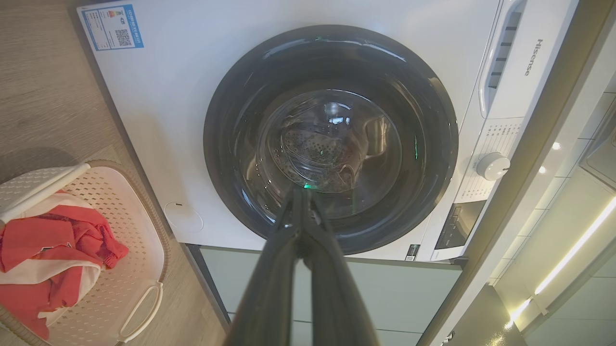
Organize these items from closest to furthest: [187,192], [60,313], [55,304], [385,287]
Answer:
[55,304] < [60,313] < [187,192] < [385,287]

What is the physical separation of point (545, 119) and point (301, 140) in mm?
431

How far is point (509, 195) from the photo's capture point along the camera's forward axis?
0.473 metres

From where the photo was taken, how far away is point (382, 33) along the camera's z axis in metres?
0.349

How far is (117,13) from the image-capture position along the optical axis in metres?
0.388

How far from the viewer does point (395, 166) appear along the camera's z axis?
46.2cm

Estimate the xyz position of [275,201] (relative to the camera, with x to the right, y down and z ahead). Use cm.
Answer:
(-7.2, 7.8, 53.6)

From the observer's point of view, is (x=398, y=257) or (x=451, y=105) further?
(x=398, y=257)

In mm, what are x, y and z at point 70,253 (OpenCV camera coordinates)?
(-366, 135, 347)

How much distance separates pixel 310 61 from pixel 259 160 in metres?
0.227

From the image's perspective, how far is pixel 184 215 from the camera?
2.079ft

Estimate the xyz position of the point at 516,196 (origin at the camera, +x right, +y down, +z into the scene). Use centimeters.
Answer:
(42.4, 5.9, 46.1)

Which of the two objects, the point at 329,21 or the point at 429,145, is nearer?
the point at 329,21

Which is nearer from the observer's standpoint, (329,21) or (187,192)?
(329,21)

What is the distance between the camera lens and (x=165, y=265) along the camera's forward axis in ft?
1.582

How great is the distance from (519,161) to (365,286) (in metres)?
0.526

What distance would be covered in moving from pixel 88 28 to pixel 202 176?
1.151ft

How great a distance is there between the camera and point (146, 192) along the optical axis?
62.5 centimetres

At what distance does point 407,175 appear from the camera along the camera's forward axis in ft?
1.490

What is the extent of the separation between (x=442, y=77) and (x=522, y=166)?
0.252 m

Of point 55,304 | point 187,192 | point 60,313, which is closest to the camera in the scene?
point 55,304

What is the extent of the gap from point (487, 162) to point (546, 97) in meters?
0.136

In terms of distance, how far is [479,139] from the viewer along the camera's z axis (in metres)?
0.413
